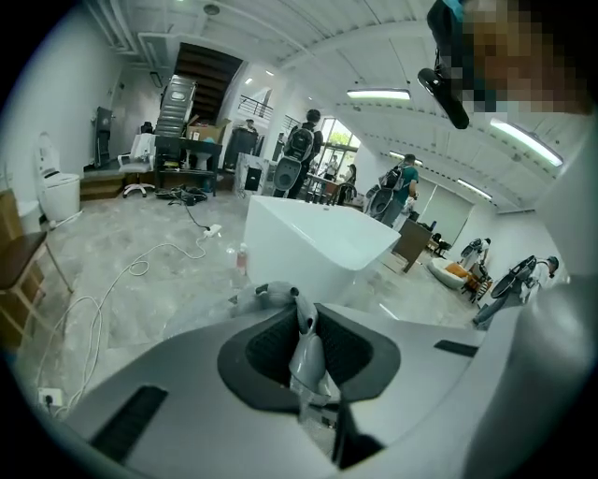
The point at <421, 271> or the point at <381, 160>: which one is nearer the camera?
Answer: point at <421, 271>
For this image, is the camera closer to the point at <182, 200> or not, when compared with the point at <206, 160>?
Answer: Yes
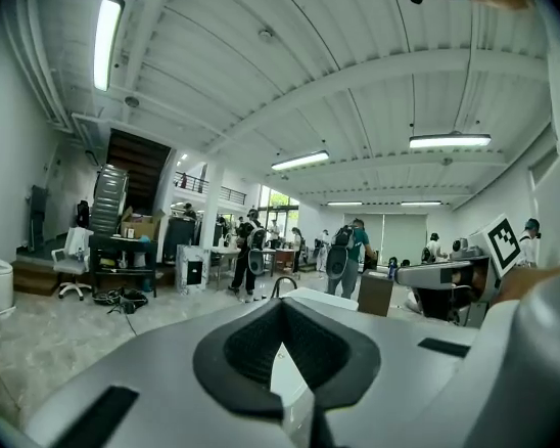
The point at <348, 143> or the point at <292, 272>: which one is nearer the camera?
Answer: point at <348, 143>
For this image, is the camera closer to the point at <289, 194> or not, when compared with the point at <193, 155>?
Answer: No
